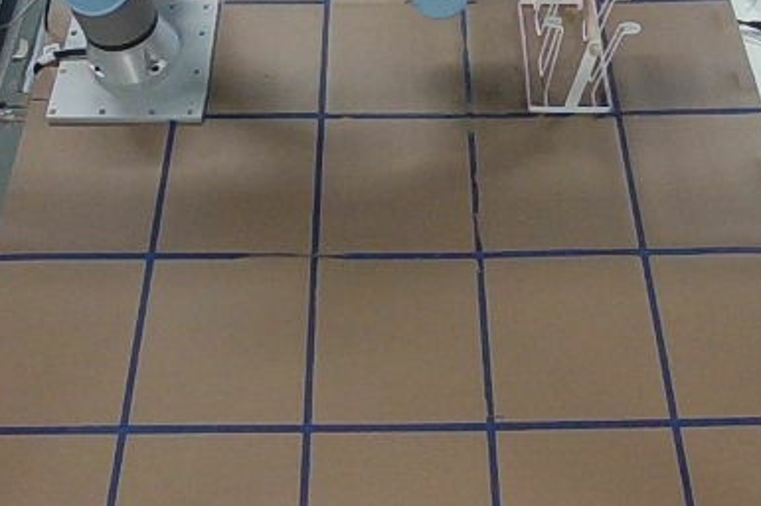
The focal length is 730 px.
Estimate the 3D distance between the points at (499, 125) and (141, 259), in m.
0.582
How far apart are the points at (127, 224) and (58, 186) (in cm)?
13.3
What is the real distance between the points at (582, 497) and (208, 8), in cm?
95.0
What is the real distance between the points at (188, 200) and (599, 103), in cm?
66.8
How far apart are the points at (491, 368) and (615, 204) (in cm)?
31.6
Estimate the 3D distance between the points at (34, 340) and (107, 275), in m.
0.125
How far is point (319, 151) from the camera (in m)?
1.148
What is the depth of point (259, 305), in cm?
102.5
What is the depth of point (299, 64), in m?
1.229
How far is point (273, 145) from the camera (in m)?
1.154
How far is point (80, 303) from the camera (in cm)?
103.0
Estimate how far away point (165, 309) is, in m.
1.028
